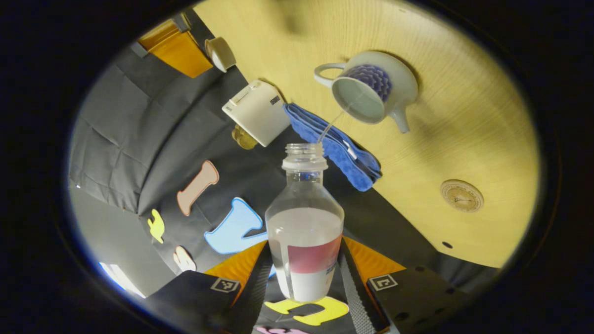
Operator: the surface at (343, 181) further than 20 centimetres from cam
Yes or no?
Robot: yes
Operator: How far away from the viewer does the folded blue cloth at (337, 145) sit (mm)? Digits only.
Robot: 420
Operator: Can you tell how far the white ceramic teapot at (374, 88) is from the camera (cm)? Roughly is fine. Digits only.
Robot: 10
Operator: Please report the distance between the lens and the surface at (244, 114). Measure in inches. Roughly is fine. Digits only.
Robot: 17
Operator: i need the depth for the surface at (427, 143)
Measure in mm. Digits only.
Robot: 186
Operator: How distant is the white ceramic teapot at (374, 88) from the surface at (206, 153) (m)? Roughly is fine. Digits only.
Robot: 0.63
